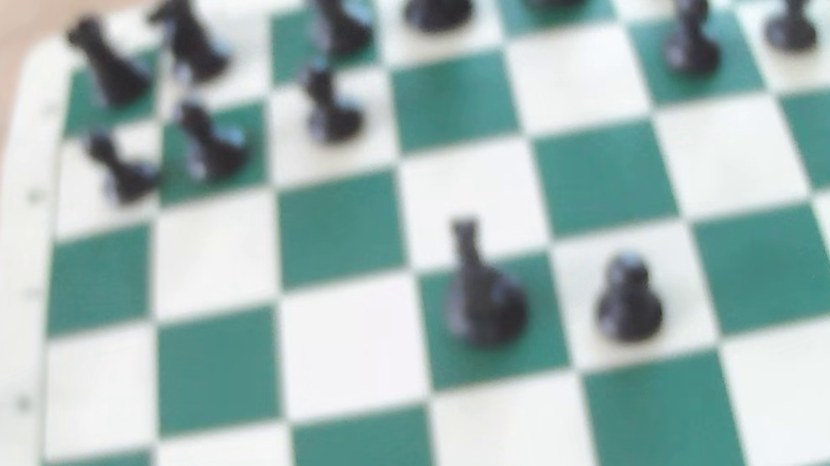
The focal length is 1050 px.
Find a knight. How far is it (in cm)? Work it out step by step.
Position in the image: (482, 292)
Opposite edges: (450, 280), (522, 287)
Size in pixels = √((522 − 450)² + (287 − 280)²) = 72 px
Actual size ≈ 1.8 cm
Distance from the camera = focal length × actual size / size in pixels = 1050 × 1.8 / 72 = 26.2 cm
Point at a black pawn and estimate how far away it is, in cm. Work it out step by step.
Position in the image: (628, 298)
Opposite edges: (628, 253), (628, 343)
Size in pixels = 343 − 253 = 90 px
Actual size ≈ 2.1 cm
Distance from the camera = focal length × actual size / size in pixels = 1050 × 2.1 / 90 = 24.5 cm
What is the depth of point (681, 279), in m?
0.244
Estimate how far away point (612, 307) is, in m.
0.239
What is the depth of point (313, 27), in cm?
29.2
